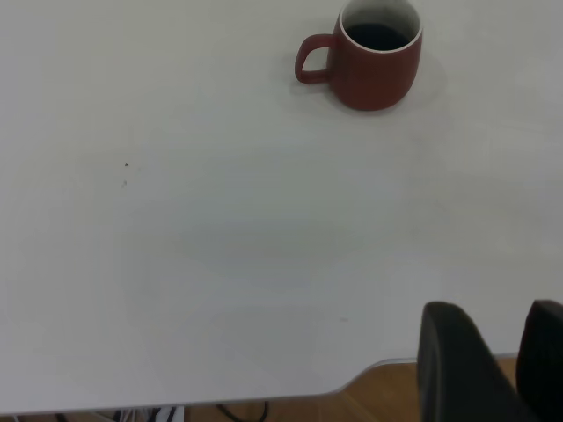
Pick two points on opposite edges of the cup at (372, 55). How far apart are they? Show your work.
Physical size ≈ 12.0 cm
Endpoints: (297, 55), (420, 55)
Apparent size = 420 - 297 = 123 px
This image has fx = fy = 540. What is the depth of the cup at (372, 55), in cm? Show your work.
Depth = focal length · physical size / apparent size = 540 · 12.0 / 123 = 52.7 cm
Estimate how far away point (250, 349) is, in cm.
47.1
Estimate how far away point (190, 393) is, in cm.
45.7
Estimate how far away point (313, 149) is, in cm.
56.0
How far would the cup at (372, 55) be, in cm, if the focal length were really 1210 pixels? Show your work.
Depth = focal length · physical size / apparent size = 1210 · 12.0 / 123 = 118.0 cm
